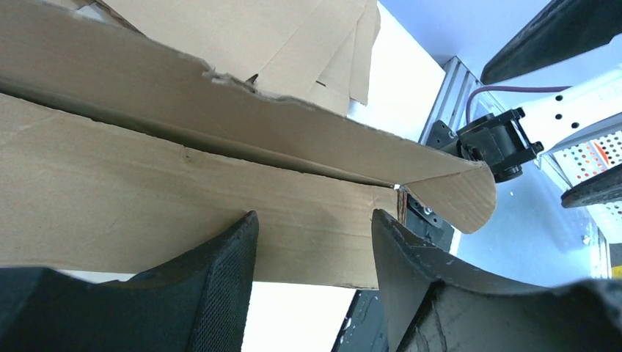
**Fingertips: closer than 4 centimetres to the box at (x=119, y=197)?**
no

